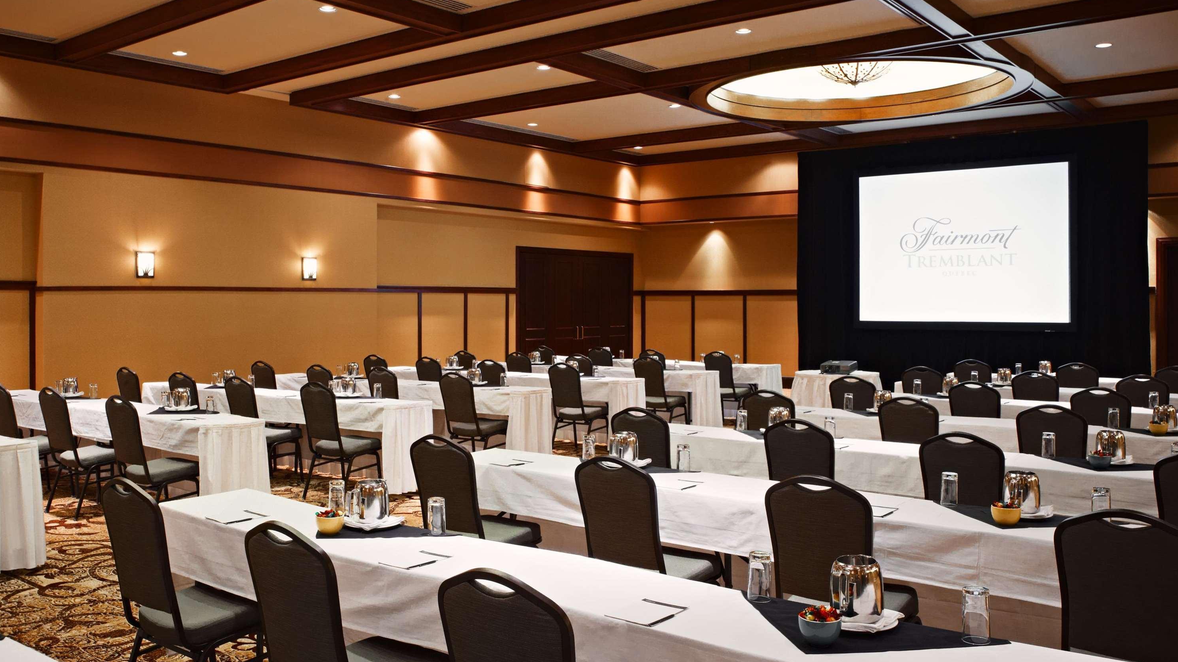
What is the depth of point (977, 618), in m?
2.719
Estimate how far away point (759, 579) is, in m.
3.092
